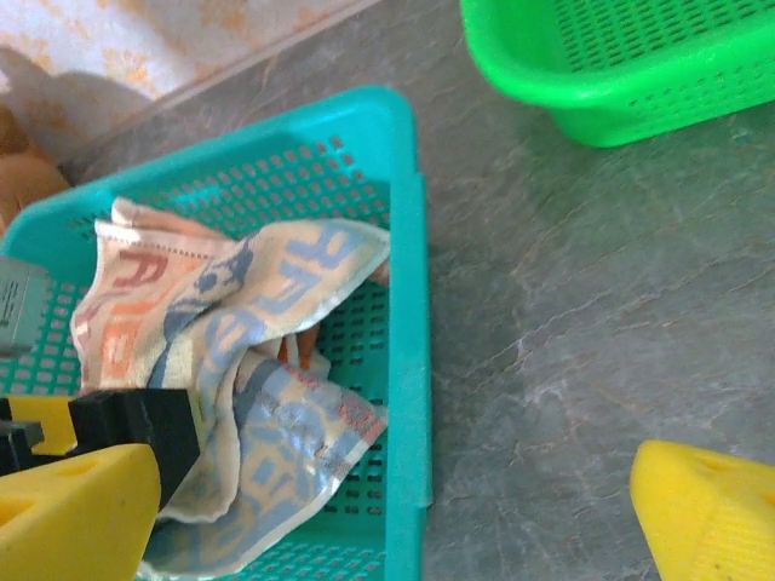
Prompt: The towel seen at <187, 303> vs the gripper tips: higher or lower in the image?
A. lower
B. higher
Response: B

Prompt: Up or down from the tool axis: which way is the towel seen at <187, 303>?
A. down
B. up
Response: A

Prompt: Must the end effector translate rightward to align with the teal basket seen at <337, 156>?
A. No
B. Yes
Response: A

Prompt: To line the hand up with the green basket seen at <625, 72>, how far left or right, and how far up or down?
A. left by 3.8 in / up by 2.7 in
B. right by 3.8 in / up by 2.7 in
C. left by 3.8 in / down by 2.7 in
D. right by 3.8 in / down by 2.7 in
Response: B

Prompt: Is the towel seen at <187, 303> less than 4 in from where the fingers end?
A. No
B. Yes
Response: A

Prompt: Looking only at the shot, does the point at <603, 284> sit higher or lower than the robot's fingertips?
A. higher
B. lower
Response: A

